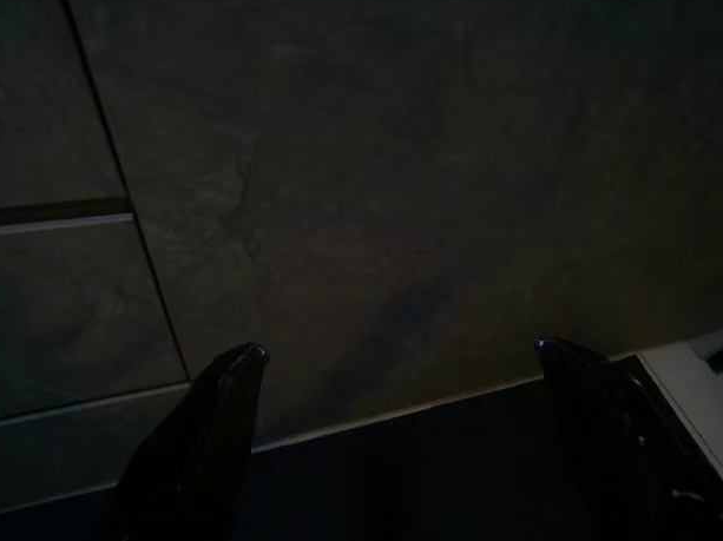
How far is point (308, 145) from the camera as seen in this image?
29.2 centimetres

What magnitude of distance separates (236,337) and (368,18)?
0.963ft

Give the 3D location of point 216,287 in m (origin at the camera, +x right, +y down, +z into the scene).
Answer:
(-0.112, 0.013, 0.370)

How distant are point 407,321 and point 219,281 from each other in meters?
0.215

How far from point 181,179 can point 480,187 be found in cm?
21.8

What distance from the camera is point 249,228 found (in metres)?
0.331

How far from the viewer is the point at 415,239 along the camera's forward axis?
1.302 feet

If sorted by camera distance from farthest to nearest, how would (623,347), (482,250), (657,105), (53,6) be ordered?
(623,347) > (482,250) > (657,105) > (53,6)

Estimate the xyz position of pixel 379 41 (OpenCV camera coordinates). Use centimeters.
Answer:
(0.9, -12.3, 25.3)

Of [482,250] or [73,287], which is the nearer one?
[73,287]

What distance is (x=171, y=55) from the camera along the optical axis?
22.8 centimetres

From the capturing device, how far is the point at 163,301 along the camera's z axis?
36.7cm

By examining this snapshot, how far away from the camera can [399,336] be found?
52.7cm

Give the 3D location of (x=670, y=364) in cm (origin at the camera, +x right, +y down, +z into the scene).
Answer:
(59.8, 18.3, 90.7)

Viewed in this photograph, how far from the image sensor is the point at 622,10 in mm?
279

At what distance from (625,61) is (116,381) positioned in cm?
48.0

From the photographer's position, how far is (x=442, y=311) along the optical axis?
0.511 metres

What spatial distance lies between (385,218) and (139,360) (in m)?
0.247

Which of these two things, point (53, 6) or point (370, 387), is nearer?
point (53, 6)

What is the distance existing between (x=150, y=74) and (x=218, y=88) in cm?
3.3

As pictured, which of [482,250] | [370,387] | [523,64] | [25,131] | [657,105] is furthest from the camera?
[370,387]

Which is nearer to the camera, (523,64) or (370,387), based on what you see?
(523,64)

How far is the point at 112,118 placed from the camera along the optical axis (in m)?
0.243
